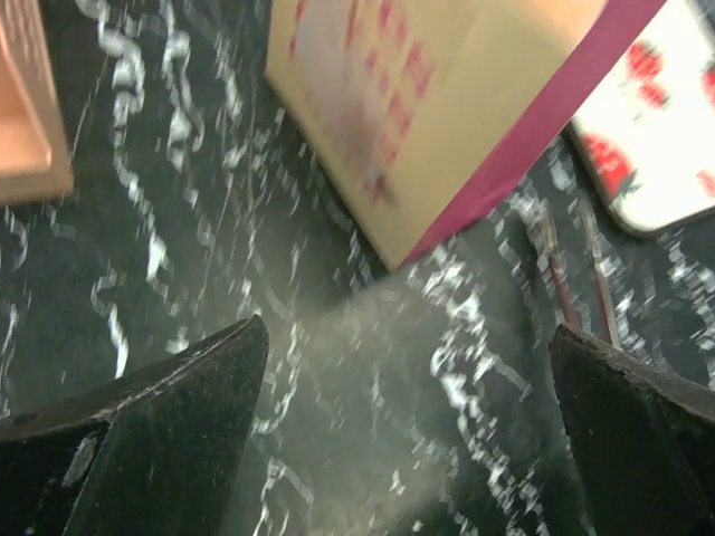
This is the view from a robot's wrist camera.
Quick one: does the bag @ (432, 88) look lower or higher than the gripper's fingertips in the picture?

higher

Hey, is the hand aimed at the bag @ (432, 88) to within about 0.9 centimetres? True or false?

false

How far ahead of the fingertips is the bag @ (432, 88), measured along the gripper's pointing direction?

11.2 centimetres

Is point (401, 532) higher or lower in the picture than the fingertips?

lower

